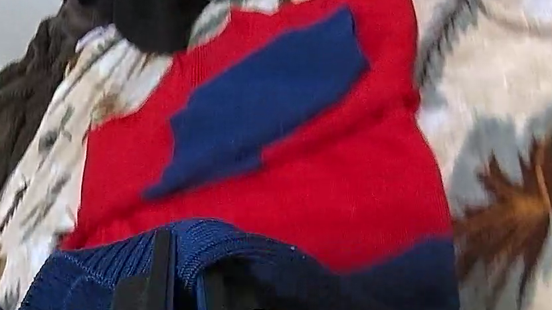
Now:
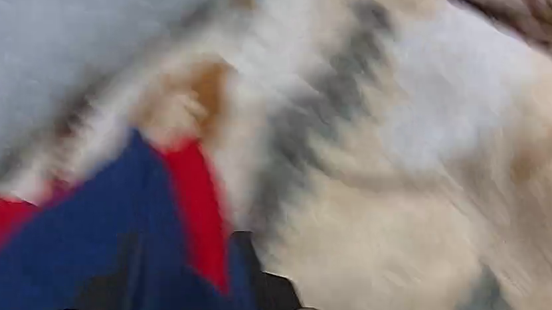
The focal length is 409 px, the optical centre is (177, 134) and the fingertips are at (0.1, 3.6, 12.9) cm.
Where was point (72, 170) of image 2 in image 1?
out of view
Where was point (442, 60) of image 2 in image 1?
out of view
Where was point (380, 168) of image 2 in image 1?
[519, 17]
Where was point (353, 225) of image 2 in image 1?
[497, 49]
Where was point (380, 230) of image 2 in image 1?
[513, 54]
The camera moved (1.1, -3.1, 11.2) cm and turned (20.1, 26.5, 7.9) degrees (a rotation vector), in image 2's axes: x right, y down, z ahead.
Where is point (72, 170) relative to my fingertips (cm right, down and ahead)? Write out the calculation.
Match in image 1: out of view, so can't triangulate
Depth ≈ 35.0 cm
Right of the camera ≈ -9.2 cm
Down from the camera ≈ 3.2 cm
Offset = (right, down, depth) - fingertips = (-9.2, 3.2, 35.0) - (0.1, 3.6, 12.9) = (-9.3, -0.4, 22.1) cm
Between the fingers? no
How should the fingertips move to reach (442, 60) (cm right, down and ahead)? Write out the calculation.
Match in image 1: out of view, so can't triangulate
Depth ≈ 16.6 cm
Right of the camera ≈ 12.9 cm
Down from the camera ≈ -3.6 cm
Offset = (right, down, depth) - fingertips = (12.9, -3.6, 16.6) - (0.1, 3.6, 12.9) = (12.8, -7.2, 3.7) cm
Between the fingers? no
